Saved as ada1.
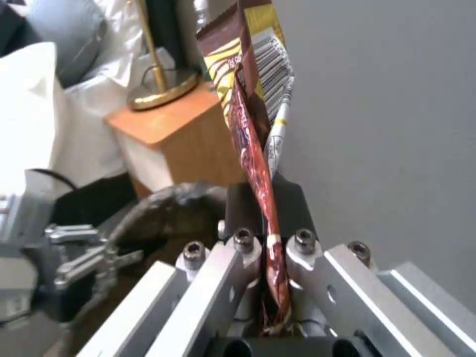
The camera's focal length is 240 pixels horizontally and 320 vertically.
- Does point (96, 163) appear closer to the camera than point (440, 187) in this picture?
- nope
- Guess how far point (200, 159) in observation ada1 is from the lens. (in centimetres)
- approx. 59.4 centimeters
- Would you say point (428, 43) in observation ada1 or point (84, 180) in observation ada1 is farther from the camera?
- point (84, 180) in observation ada1
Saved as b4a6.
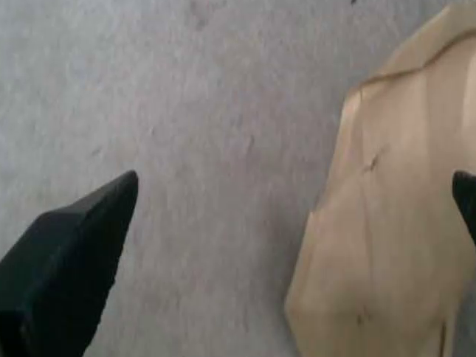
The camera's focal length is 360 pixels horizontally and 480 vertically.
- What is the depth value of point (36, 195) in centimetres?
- approx. 26.1 centimeters
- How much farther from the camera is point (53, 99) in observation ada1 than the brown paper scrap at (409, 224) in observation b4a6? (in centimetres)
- 47.7 centimeters
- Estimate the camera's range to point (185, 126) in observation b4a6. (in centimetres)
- approx. 26.2 centimeters
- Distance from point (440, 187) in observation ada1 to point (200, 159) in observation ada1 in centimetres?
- approx. 47.7 centimeters
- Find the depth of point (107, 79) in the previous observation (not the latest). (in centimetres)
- approx. 72.8 centimeters
